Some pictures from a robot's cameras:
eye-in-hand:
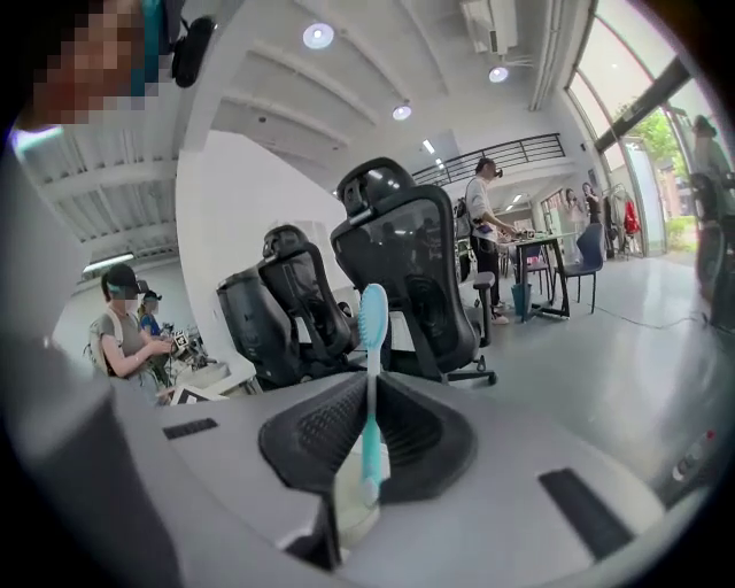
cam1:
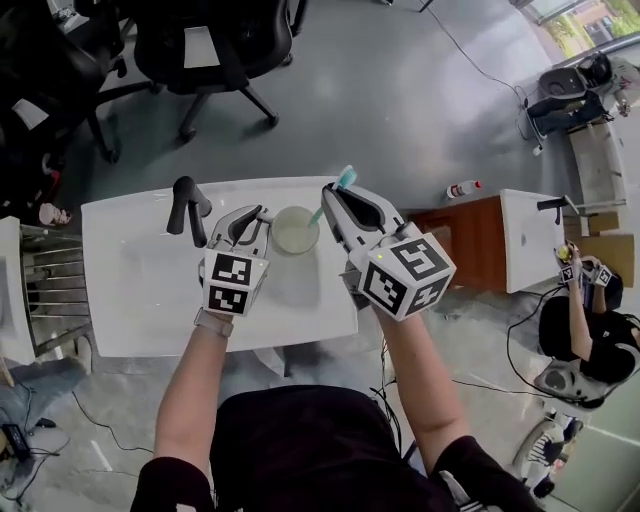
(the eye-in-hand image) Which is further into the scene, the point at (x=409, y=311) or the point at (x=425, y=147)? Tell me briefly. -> The point at (x=425, y=147), I'd say.
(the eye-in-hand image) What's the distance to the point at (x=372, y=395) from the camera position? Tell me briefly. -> Roughly 10.2 cm from the viewpoint.
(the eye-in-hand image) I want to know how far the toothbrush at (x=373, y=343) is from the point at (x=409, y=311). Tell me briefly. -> 51.7 cm or so.
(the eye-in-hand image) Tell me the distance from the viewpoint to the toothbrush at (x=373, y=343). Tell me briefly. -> Estimated at 10.2 cm.
